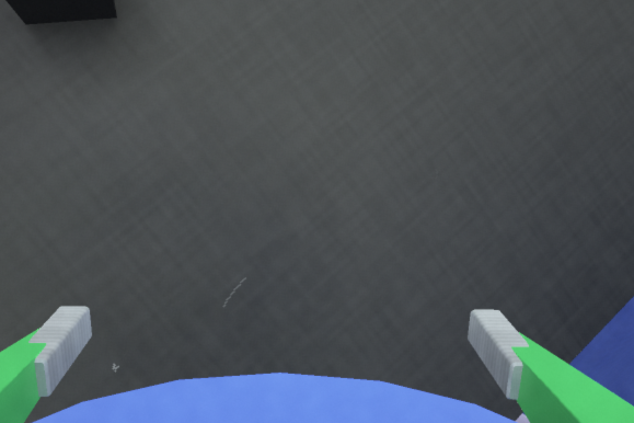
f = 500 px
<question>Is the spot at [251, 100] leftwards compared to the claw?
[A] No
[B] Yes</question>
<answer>[B] Yes</answer>
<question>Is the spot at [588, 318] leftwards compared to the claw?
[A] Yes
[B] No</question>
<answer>[B] No</answer>
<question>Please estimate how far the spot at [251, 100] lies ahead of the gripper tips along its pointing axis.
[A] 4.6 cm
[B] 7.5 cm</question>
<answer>[B] 7.5 cm</answer>
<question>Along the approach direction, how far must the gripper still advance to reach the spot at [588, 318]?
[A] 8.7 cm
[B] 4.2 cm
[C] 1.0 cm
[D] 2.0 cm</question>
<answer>[A] 8.7 cm</answer>
